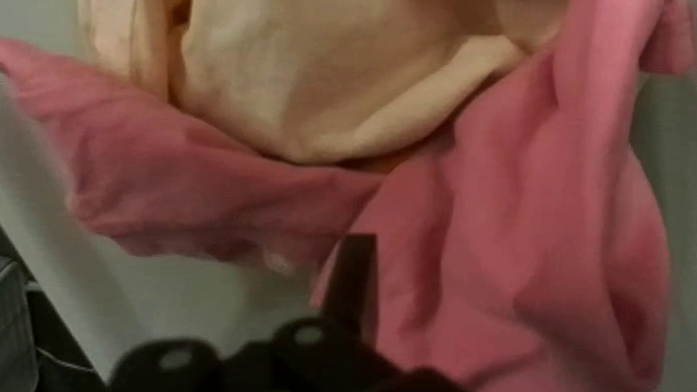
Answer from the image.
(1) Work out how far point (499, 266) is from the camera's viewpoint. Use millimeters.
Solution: 193 millimeters
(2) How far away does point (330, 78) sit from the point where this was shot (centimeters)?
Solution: 22.7 centimeters
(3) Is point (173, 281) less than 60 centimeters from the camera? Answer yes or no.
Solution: yes
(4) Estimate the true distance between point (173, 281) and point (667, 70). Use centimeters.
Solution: 25.5 centimeters
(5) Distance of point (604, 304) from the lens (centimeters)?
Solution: 17.9 centimeters
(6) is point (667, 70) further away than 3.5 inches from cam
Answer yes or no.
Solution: yes
